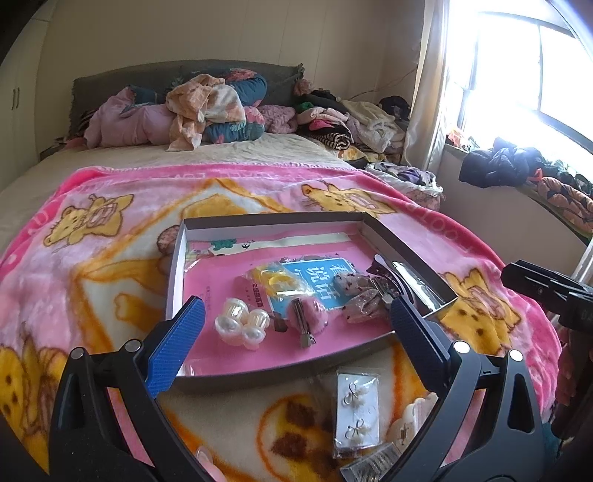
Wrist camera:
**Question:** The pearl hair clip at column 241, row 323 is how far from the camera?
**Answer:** It's roughly 6.9 in from the lens.

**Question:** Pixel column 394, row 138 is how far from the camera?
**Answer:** It's roughly 61.2 in from the lens.

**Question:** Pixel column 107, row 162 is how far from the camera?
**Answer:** It's roughly 26.1 in from the lens.

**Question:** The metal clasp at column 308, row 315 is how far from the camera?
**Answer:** It's roughly 7.6 in from the lens.

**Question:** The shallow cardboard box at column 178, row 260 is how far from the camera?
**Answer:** It's roughly 9.2 in from the lens.

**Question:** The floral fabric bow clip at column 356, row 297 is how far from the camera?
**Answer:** It's roughly 9.1 in from the lens.

